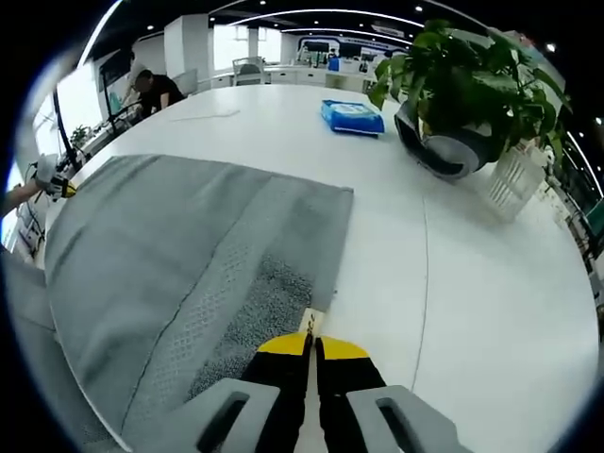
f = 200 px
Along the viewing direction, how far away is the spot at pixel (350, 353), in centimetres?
about 8.3 centimetres

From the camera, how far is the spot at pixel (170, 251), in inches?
about 6.1 inches

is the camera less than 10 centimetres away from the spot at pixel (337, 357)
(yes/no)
yes

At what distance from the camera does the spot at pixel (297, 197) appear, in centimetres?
about 20.6 centimetres

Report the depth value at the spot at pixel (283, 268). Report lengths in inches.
about 6.0 inches

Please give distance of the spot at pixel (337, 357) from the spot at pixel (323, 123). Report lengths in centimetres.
about 42.1 centimetres

